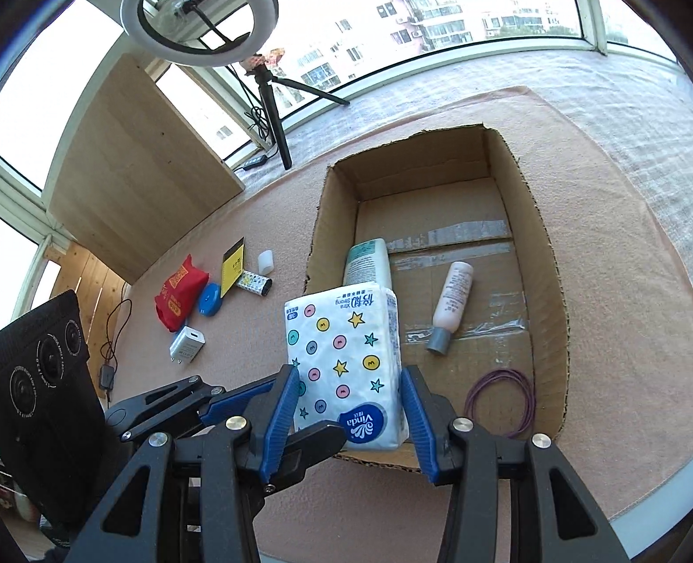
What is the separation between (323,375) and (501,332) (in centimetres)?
14.0

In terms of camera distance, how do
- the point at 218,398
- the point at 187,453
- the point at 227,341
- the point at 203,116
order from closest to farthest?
the point at 187,453 < the point at 218,398 < the point at 227,341 < the point at 203,116

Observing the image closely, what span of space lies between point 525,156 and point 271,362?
36.2 cm

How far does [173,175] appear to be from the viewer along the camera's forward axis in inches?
17.43

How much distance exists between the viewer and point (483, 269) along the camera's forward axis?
0.205 metres

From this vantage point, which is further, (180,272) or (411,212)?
(180,272)

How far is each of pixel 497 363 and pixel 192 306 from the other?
16.36 inches

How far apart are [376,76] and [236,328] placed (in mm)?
545

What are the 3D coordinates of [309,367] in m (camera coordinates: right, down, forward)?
(-0.017, 0.039, 0.119)

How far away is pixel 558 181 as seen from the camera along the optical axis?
0.667ft

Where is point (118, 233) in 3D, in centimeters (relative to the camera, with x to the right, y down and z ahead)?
(-60.3, -14.1, 52.6)

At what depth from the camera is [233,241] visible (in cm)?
41.9

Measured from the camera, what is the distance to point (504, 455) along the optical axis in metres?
0.059

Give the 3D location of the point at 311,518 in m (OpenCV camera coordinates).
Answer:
(-0.033, 0.212, 0.175)

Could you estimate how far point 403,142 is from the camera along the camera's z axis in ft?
0.761

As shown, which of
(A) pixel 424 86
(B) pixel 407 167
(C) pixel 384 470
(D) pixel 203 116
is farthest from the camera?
(D) pixel 203 116

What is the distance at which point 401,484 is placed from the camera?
0.163 metres

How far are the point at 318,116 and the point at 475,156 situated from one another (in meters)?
0.402

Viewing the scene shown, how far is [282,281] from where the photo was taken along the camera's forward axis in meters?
0.317

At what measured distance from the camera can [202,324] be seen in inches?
14.47

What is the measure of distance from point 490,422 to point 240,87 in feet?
2.087

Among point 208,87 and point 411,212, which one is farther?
point 208,87

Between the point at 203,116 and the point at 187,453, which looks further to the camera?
the point at 203,116
